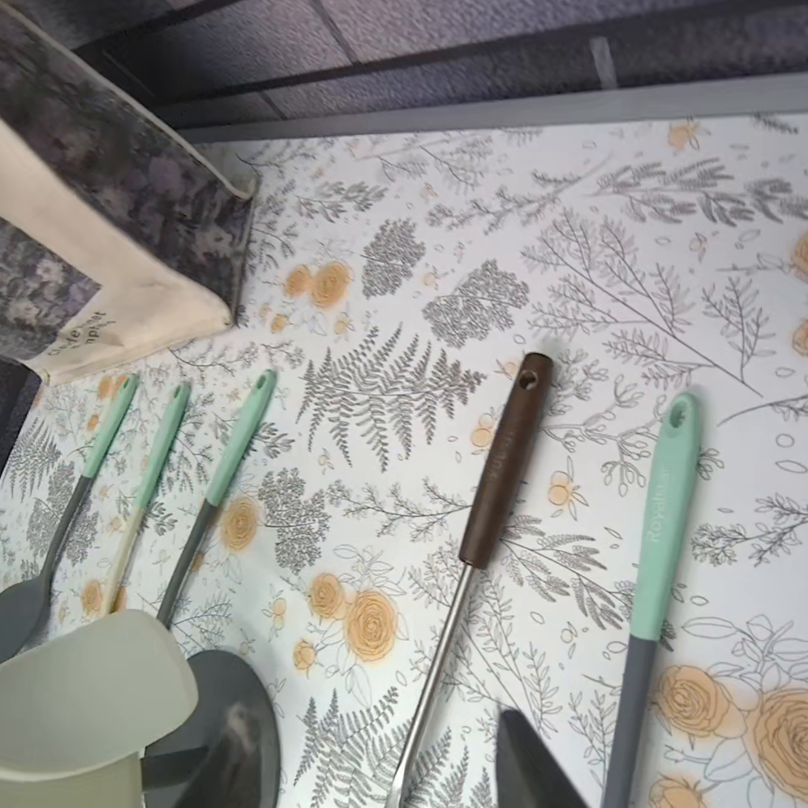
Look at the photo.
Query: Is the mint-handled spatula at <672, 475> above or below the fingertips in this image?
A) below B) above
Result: B
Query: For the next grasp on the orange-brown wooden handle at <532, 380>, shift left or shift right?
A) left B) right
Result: B
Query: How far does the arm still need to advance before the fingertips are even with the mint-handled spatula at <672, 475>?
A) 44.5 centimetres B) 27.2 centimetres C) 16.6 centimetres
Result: C
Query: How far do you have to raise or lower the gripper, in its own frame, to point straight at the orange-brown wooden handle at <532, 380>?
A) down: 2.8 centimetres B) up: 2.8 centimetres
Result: A
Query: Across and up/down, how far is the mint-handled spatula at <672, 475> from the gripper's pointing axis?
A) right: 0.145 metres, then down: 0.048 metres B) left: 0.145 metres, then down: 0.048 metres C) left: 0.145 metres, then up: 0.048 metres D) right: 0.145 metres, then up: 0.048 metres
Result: A
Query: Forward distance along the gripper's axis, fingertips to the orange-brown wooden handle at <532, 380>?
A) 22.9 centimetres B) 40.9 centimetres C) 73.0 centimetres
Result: A
